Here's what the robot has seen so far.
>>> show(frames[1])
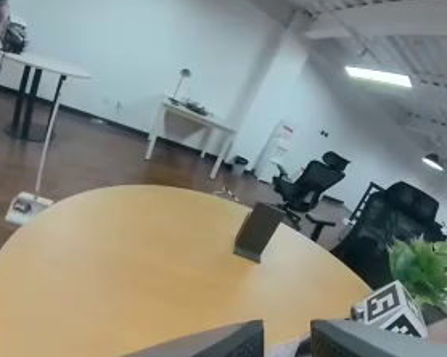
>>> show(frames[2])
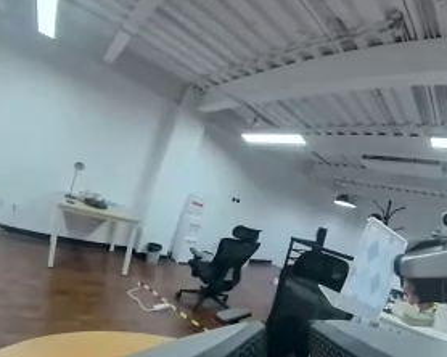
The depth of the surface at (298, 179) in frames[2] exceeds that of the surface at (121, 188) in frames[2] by 6.3 feet.
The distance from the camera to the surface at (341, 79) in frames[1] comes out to 14.3 feet.
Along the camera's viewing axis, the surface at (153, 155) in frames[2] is 13.5 feet out.
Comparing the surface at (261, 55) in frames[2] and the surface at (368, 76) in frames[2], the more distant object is the surface at (261, 55) in frames[2].
